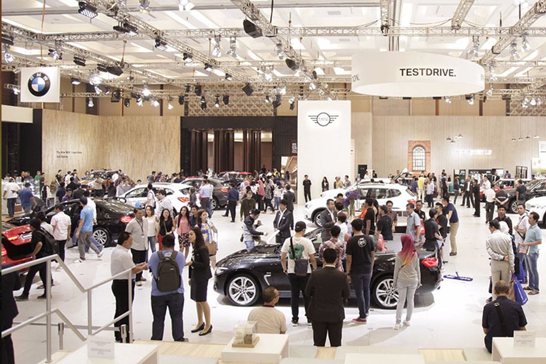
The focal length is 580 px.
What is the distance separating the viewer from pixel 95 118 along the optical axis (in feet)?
112

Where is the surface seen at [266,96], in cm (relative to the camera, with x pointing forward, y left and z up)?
(3011, 34, 444)

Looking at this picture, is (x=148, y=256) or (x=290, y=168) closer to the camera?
(x=148, y=256)

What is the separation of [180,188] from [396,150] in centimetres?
1807

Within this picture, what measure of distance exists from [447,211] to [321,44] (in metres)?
12.3

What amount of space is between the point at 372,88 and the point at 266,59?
679 inches

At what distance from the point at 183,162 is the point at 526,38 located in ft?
71.8

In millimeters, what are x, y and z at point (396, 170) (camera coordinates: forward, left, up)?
(32219, -6907, 621)

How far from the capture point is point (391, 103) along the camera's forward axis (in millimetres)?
34000

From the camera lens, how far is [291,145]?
32.8m

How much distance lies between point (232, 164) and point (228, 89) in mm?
8493

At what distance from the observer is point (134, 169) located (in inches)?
1363

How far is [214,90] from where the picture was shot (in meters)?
31.8

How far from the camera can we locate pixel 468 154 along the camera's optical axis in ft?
107

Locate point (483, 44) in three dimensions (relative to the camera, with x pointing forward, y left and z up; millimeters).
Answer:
(22156, -8061, 5255)

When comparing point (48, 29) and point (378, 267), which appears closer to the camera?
point (378, 267)

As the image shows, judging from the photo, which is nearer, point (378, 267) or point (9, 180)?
point (378, 267)

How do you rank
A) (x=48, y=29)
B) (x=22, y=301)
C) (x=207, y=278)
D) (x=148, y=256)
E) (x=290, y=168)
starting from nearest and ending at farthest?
(x=207, y=278), (x=22, y=301), (x=148, y=256), (x=48, y=29), (x=290, y=168)

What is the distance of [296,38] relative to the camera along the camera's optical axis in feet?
70.3

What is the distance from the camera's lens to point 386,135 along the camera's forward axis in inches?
1294

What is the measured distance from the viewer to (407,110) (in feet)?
111

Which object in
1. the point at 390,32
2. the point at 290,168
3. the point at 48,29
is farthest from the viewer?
the point at 290,168

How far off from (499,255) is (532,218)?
51.6 inches
